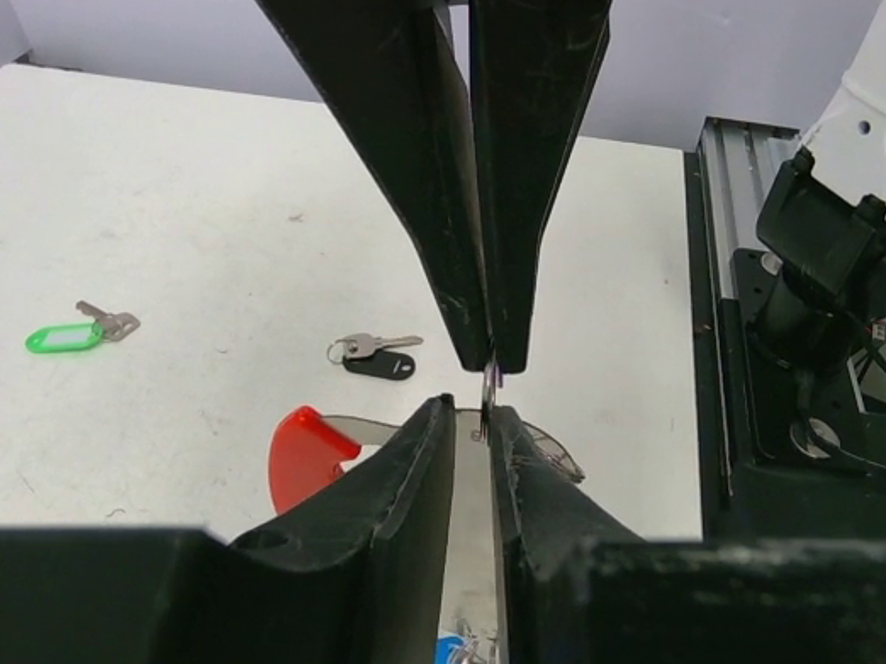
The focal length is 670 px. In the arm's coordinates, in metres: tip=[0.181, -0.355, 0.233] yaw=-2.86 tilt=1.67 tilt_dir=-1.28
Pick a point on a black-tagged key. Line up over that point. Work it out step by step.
Black-tagged key: at (391, 365)
Where the gripper would land: (469, 417)
Offset right in the image ≈ -0.056 m
Offset up in the image ≈ 0.203 m
Image right, in the arm's axes = (cos(yaw), sin(yaw)) = (cos(-2.86), sin(-2.86)) = (-0.961, -0.278)
Image up, in the arm's axes = (-sin(yaw), cos(yaw)) = (0.278, -0.961)
Move = offset right × image right + offset up × image up = -0.056 × (-0.961, -0.278) + 0.203 × (0.278, -0.961) = (0.110, -0.180) m
New position = tip + move = (0.181, -0.355) + (0.110, -0.180) = (0.291, -0.535) m
Length of the move = √(0.110² + (-0.180)²) = 0.211 m
Lined up before the move (within 0.02 m)? 0.211 ≥ 0.02, so no
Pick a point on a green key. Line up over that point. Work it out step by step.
Green key: at (63, 337)
Where the gripper would land: (469, 417)
Offset right in the image ≈ -0.275 m
Offset up in the image ≈ 0.213 m
Image right, in the arm's axes = (cos(yaw), sin(yaw)) = (cos(-2.86), sin(-2.86)) = (-0.961, -0.278)
Image up, in the arm's axes = (-sin(yaw), cos(yaw)) = (0.278, -0.961)
Move = offset right × image right + offset up × image up = -0.275 × (-0.961, -0.278) + 0.213 × (0.278, -0.961) = (0.323, -0.128) m
New position = tip + move = (0.181, -0.355) + (0.323, -0.128) = (0.504, -0.483) m
Length of the move = √(0.323² + (-0.128)²) = 0.347 m
Lined up before the move (within 0.02 m)? 0.347 ≥ 0.02, so no
